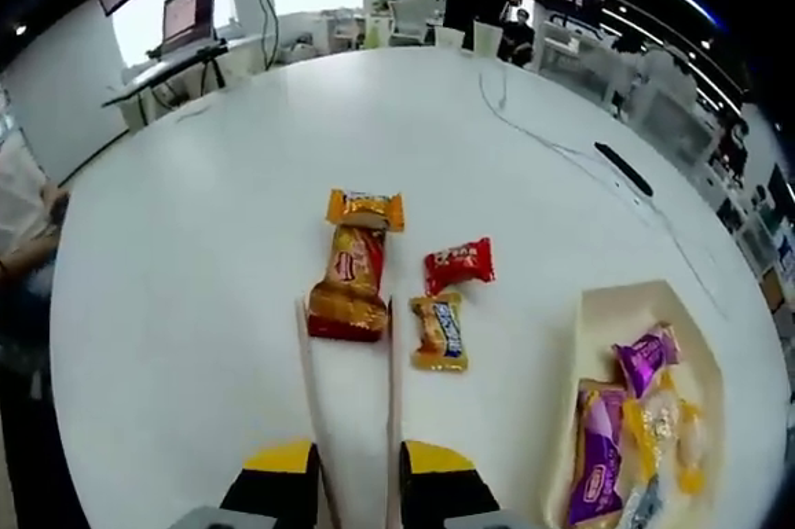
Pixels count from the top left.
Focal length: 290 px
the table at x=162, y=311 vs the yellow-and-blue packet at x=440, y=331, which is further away table
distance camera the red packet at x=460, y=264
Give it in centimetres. 16.1
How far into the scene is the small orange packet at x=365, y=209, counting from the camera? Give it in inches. 6.2
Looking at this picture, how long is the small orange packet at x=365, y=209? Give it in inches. 1.8
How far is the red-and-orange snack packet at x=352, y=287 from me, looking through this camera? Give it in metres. 0.148
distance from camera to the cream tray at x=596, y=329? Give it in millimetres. 137
